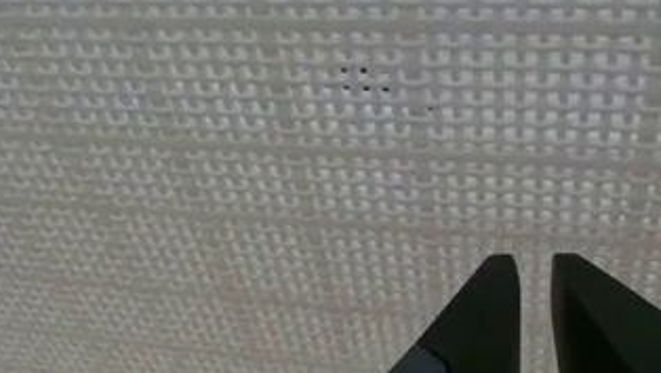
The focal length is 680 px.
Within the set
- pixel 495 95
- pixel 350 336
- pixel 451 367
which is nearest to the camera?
pixel 451 367

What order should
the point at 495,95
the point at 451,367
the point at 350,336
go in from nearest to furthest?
1. the point at 451,367
2. the point at 495,95
3. the point at 350,336

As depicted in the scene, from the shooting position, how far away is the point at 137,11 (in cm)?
14.1

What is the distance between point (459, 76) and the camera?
12.7cm

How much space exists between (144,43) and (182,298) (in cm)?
7.5

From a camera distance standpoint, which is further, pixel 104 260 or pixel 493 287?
pixel 104 260

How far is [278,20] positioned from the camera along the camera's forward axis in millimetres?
132

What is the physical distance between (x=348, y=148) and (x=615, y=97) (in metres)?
0.06

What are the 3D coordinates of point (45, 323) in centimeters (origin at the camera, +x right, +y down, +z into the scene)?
(-8.0, 3.9, 21.6)

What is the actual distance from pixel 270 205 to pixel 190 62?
0.04 metres

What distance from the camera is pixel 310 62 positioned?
13.6 cm

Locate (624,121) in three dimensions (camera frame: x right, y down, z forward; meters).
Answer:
(0.056, -0.012, 0.122)

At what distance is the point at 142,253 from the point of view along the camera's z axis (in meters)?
0.18

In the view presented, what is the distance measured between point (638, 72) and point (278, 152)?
7.6 centimetres

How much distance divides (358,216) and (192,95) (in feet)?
0.14

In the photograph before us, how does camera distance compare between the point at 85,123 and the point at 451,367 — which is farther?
the point at 85,123

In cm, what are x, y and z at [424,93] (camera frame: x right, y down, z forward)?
(1.8, -1.8, 13.2)

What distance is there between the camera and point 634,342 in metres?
0.07

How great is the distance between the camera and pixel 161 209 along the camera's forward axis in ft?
0.57

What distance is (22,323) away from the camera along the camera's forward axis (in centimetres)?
21.9

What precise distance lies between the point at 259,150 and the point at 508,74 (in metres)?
0.06

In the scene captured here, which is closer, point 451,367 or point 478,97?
point 451,367

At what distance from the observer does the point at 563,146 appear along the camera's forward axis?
12.9cm
